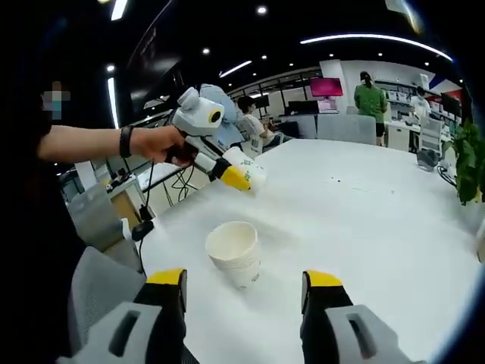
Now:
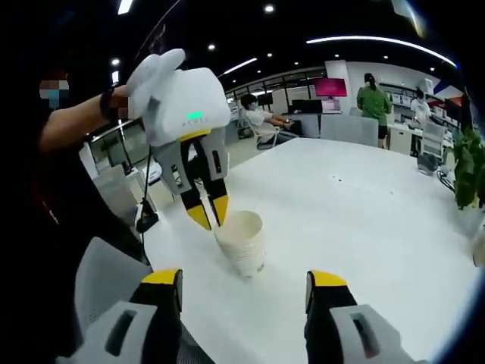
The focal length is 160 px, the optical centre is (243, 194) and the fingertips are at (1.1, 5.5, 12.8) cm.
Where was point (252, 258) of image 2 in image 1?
[246, 268]
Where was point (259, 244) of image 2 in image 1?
[251, 254]
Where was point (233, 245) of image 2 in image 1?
[225, 259]
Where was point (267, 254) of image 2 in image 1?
[263, 261]
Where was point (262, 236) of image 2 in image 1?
[255, 247]
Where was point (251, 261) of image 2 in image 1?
[245, 271]
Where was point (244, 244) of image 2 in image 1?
[236, 257]
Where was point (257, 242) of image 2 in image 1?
[248, 252]
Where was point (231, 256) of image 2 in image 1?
[224, 268]
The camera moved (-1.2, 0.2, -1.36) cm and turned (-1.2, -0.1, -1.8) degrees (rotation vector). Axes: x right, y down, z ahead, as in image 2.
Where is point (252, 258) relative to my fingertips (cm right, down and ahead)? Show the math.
Same point in image 1: (246, 268)
Lens distortion: small
With the camera's turn undone = (246, 268) rotated by (1.2, 0.1, 1.8) degrees = (244, 264)
Disparity in x = 244 - 252 = -8 px, too small to triangulate
Depth by eye ≈ 21.8 cm
Right of the camera ≈ 1.4 cm
Down from the camera ≈ 9.2 cm
From the fingertips = (right, down, depth) - fingertips = (1.4, 9.2, 21.8) - (1.1, 5.5, 12.8) = (0.3, 3.7, 9.0) cm
Would closing now pinch that exact spot? no
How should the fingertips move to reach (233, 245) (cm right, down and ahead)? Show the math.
Same point in image 1: (225, 259)
Lens distortion: too large to triangulate
Depth by eye ≈ 20.0 cm
Right of the camera ≈ -1.2 cm
Down from the camera ≈ 6.6 cm
From the fingertips = (right, down, depth) - fingertips = (-1.2, 6.6, 20.0) - (1.1, 5.5, 12.8) = (-2.3, 1.1, 7.2) cm
Would closing now pinch that exact spot? no
